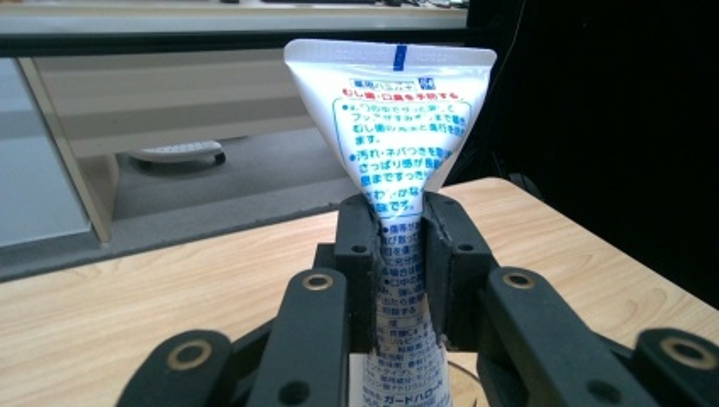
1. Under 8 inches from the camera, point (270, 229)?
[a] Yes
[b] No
[b] No
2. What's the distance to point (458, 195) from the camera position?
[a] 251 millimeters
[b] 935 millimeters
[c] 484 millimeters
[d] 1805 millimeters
[c] 484 millimeters
